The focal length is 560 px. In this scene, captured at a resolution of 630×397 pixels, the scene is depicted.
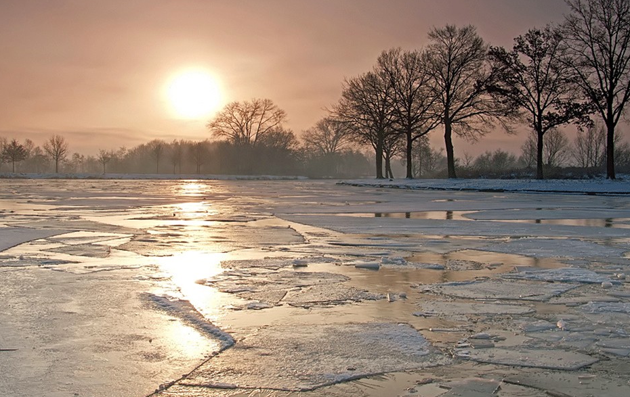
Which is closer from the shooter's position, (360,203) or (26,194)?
(360,203)

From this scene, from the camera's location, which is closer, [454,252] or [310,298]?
[310,298]

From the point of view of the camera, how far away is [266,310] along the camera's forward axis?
434 cm

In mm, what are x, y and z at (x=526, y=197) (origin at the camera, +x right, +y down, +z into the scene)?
(9042, -57, 24122)

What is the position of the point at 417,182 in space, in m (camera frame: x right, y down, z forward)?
(7.38, -1.17, 40.44)

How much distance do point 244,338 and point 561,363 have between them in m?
1.89

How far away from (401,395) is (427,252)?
486cm

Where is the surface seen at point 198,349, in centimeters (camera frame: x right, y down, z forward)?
(-69, 90, 334)

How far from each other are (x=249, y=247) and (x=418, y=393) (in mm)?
5294

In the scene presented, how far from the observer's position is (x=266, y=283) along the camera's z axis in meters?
5.35

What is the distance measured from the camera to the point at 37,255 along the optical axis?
669 centimetres

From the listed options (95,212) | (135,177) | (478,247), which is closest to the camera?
(478,247)

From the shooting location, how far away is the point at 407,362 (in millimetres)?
3190

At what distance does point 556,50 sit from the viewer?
3581 centimetres

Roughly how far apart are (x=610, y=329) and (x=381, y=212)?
36.6 ft

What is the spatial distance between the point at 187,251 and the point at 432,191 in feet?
87.5

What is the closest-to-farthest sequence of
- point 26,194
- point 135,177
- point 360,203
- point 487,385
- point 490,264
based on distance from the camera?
point 487,385 < point 490,264 < point 360,203 < point 26,194 < point 135,177

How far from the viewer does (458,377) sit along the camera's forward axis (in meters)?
2.96

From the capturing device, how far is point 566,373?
304 cm

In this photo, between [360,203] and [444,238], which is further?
[360,203]

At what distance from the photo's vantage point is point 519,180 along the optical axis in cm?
3582

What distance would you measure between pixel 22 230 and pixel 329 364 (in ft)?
26.1

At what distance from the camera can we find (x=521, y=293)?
4.98m
